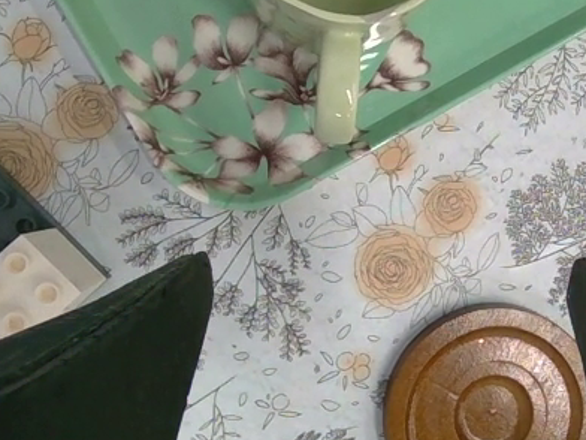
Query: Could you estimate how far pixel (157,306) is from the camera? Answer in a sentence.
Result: Its depth is about 12.4 centimeters.
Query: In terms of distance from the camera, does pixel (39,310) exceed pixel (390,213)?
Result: nope
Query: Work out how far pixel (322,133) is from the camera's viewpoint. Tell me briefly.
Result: Maybe 24.2 centimeters.
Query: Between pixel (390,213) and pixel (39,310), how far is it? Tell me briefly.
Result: Roughly 15.7 centimeters.
